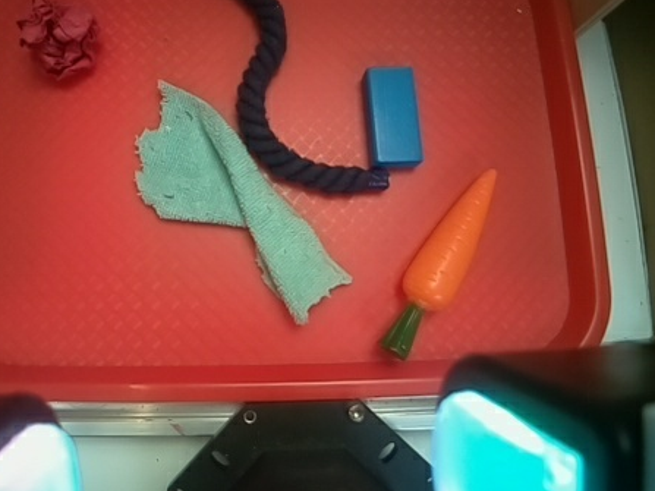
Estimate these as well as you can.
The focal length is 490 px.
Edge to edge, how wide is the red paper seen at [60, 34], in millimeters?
47 mm
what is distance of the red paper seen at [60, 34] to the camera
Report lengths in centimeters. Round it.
30 cm
